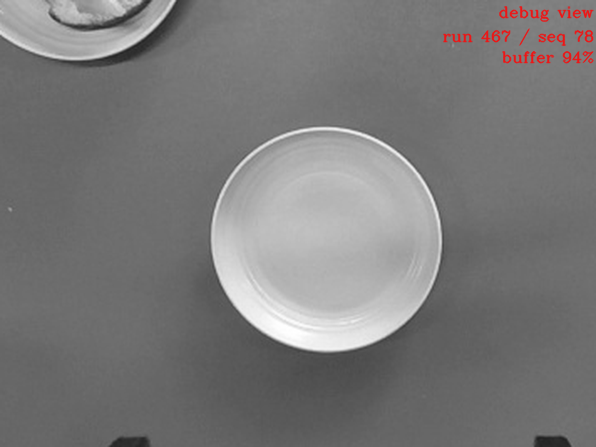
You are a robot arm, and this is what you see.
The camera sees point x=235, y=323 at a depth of sixty-one centimetres.
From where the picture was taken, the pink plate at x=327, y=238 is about fifty-eight centimetres away.
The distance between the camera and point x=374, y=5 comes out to fifty-four centimetres.
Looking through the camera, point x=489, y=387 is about fifty-nine centimetres away.
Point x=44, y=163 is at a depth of sixty-one centimetres.
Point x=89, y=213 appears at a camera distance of sixty-one centimetres.
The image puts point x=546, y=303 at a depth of fifty-seven centimetres.
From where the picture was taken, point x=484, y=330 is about fifty-eight centimetres away.
